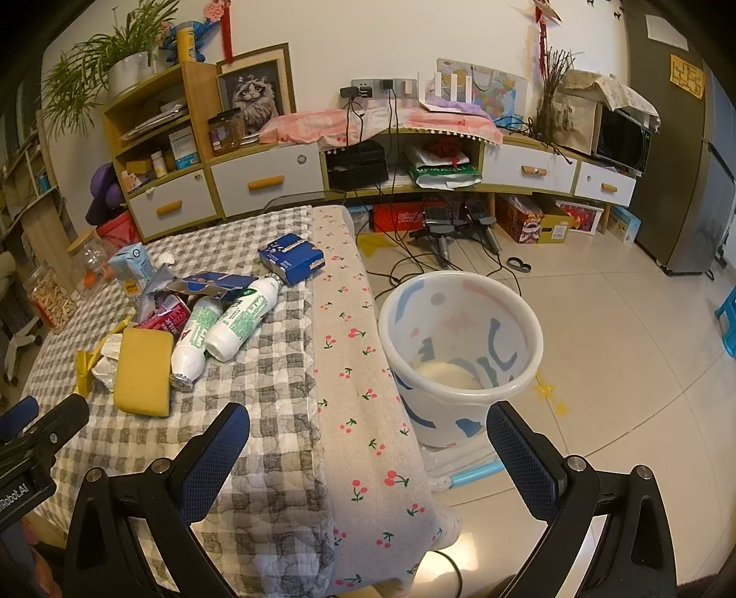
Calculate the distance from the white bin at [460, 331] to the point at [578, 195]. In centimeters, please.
108.7 centimeters
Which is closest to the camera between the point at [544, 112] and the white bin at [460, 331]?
The white bin at [460, 331]
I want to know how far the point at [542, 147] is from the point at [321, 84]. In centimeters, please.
87.3 centimeters
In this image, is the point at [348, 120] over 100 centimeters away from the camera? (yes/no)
No
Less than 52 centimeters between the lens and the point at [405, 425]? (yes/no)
Yes
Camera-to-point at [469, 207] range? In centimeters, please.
93.4 centimeters
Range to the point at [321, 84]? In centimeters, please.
78.9 centimeters
